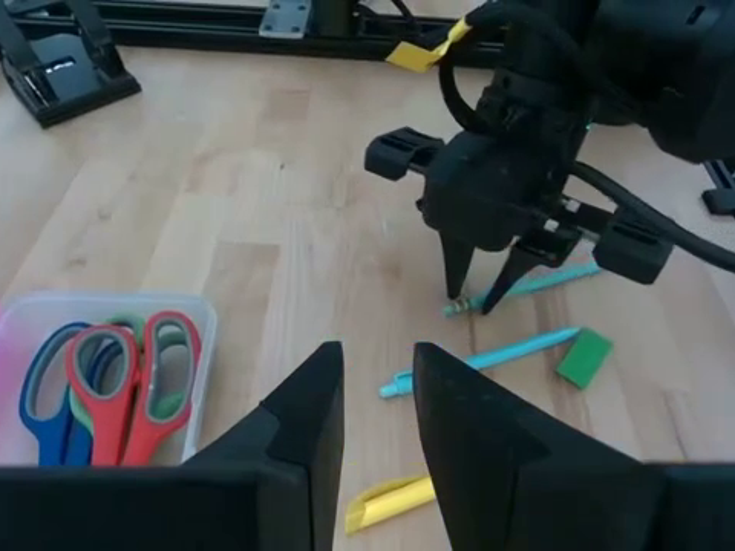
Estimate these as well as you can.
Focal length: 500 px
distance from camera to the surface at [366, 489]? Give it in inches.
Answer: That's 10.7 inches.
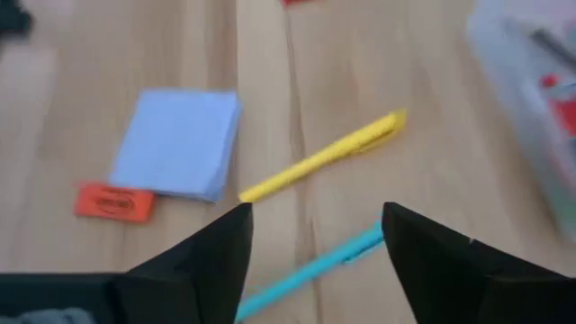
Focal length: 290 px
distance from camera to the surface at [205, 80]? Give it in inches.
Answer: That's 8.9 inches.
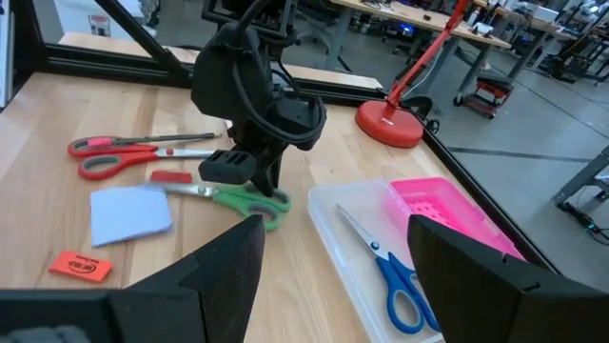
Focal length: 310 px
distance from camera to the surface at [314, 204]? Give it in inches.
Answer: That's 15.8 inches.
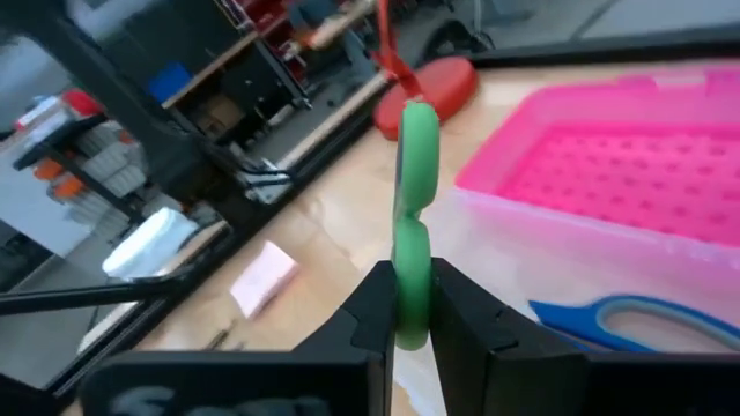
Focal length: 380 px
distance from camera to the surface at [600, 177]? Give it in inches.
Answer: That's 10.1 inches.
